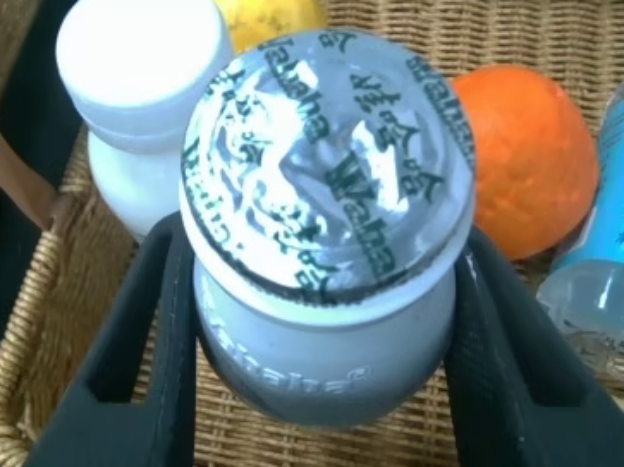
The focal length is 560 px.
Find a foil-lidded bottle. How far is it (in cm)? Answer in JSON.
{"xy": [327, 234], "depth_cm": 6.6}
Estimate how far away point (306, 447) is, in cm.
23.5
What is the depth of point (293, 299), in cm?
6.9
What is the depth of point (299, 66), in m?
0.072
